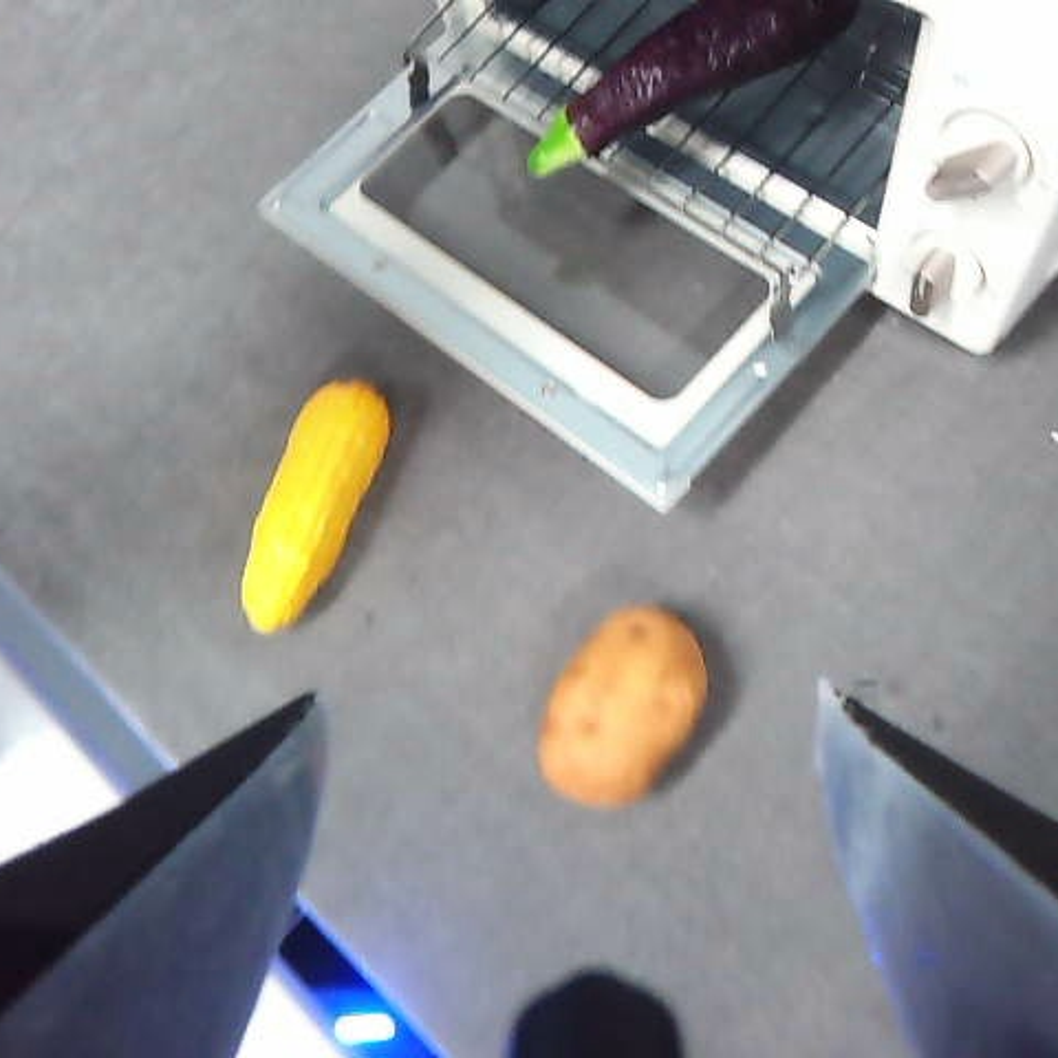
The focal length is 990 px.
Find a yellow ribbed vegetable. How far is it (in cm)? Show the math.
Location: (316, 501)
Opposite edges: (262, 631), (363, 382)
Size in the image = √((363 − 262)² + (631 − 382)²) = 269 px
Real size ≈ 13.6 cm
Depth = focal length × real size ÷ size in the image = 990 × 13.6 ÷ 269 = 50.1 cm
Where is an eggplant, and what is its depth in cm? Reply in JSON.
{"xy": [697, 54], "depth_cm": 44.8}
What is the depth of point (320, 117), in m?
0.614
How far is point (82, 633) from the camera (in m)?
0.523
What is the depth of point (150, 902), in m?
0.085
